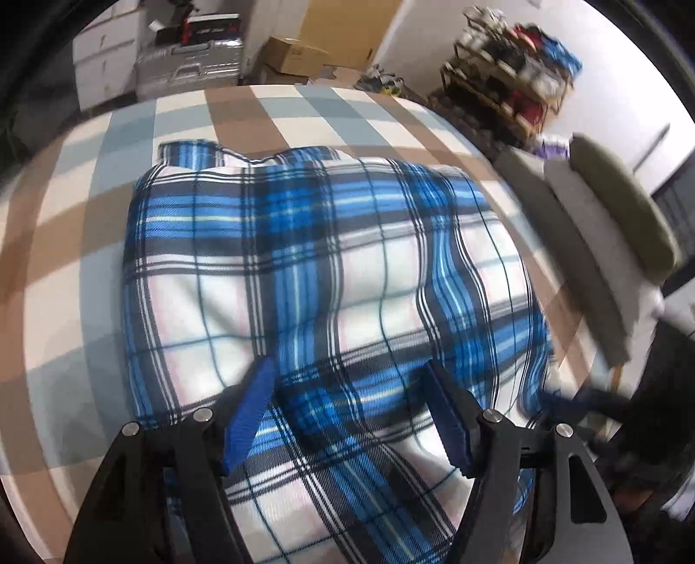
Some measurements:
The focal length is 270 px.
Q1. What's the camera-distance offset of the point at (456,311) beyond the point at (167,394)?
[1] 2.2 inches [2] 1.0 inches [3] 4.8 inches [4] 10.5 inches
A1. 1

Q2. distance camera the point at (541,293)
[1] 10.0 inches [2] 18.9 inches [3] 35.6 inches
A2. 1

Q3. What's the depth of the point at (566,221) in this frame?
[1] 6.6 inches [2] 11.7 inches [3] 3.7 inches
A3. 2

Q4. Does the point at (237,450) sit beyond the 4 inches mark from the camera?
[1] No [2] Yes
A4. 1

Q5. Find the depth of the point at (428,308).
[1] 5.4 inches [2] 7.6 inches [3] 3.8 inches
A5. 1

